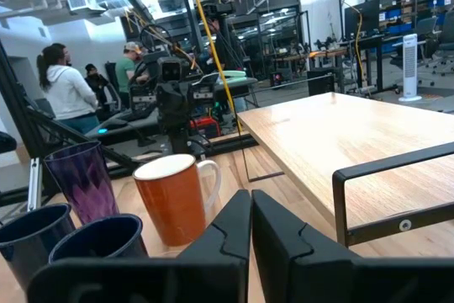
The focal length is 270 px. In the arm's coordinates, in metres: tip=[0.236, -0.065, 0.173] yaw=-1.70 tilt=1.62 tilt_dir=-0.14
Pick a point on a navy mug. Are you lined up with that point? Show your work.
Navy mug: pixel (26, 238)
Where the gripper would land if lowered straight down: (268, 287)
Error right in the image ≈ -0.286 m
Error up in the image ≈ 0.193 m
Image right, in the arm's axes = (cos(yaw), sin(yaw)) = (cos(-1.70), sin(-1.70)) = (-0.129, -0.992)
Image up, in the arm's axes = (-sin(yaw), cos(yaw)) = (0.992, -0.129)
Move = error right × image right + error up × image up = -0.286 × (-0.129, -0.992) + 0.193 × (0.992, -0.129) = (0.228, 0.259) m
Target = tip + move = (0.236, -0.065) + (0.228, 0.259) = (0.464, 0.194) m
Distance to move = √(0.228² + 0.259²) = 0.345 m
Lined up (within 0.02 m)? 0.345 ≥ 0.02, so no
